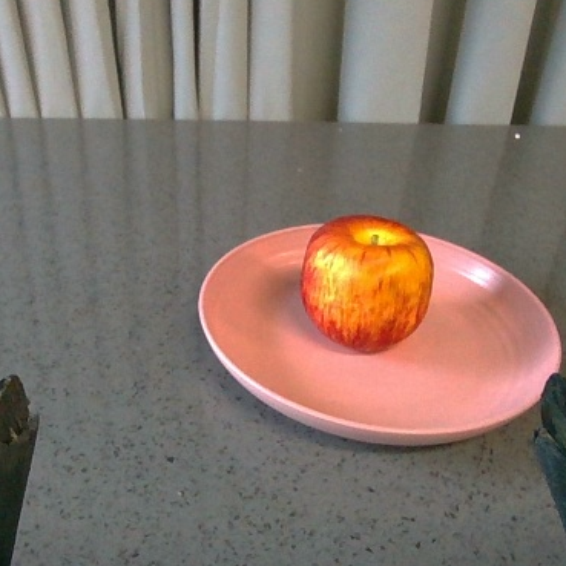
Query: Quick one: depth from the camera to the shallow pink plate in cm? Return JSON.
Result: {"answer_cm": 33.5}
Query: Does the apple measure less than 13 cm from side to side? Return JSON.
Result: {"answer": true}
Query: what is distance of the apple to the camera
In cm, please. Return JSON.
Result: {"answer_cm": 30.9}
